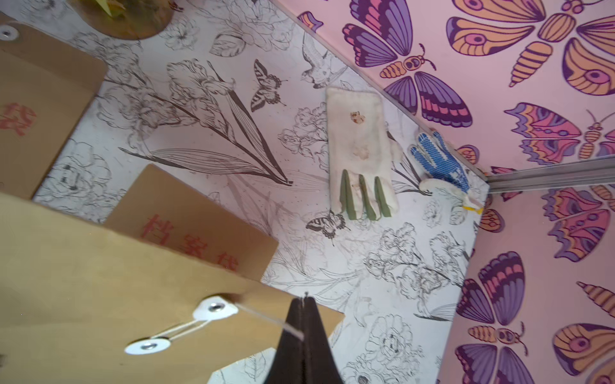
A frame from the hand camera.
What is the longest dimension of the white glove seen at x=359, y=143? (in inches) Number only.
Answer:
9.2
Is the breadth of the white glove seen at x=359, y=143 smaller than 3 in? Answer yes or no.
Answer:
No
